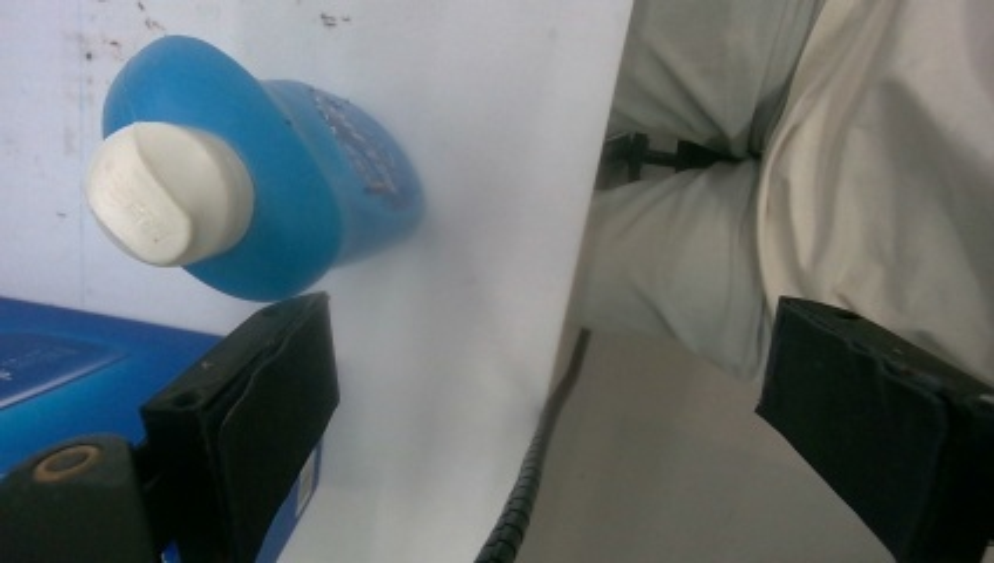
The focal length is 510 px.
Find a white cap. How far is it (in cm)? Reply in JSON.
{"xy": [165, 193], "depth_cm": 10.8}
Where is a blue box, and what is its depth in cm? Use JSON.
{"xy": [52, 357], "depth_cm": 25.6}
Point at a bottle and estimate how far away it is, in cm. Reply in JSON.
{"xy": [291, 191], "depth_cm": 13.5}
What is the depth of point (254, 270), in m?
0.135
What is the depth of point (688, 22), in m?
0.393
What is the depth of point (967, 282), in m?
0.298
